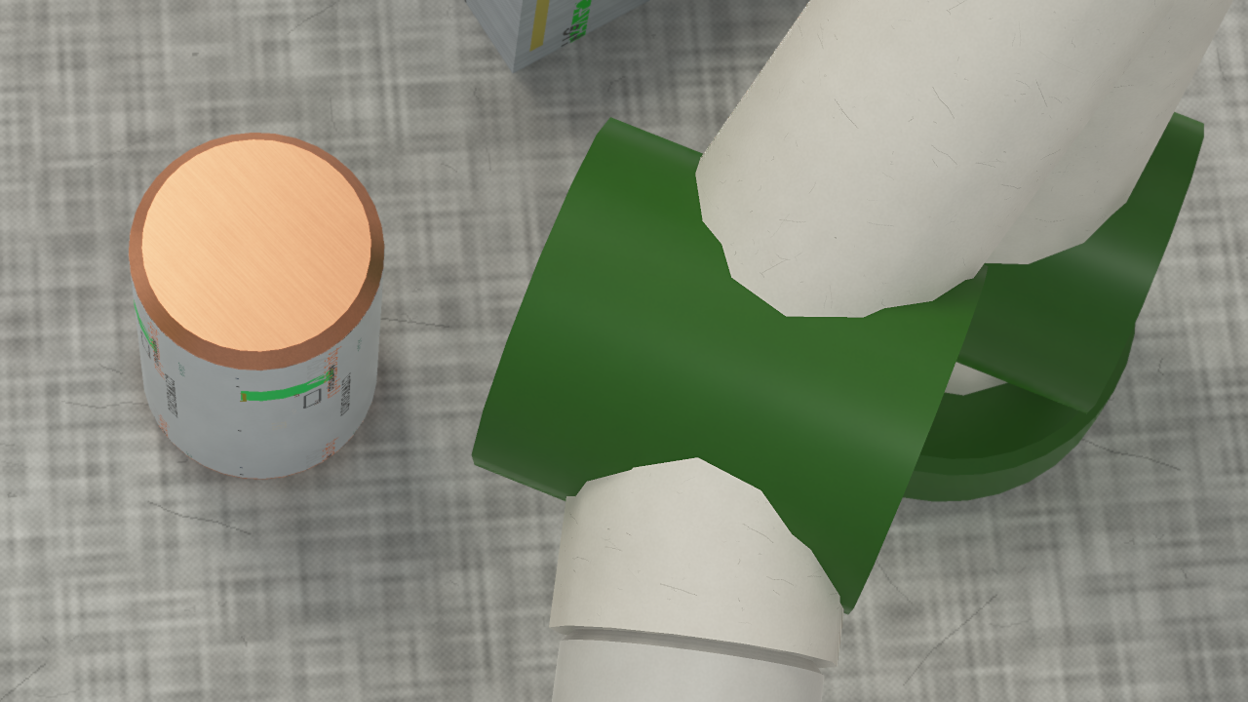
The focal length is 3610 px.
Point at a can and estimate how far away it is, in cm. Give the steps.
Position in the image: (257, 303)
Edge pixels: (134, 300), (380, 311)
Apparent span = √((380 − 134)² + (311 − 300)²) = 246 px
Physical span ≈ 7.2 cm
Distance = focal length × physical span / apparent span = 3610 × 7.2 / 246 = 105.7 cm
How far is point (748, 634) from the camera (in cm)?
85.0
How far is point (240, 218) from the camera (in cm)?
104.7
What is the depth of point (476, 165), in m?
1.179
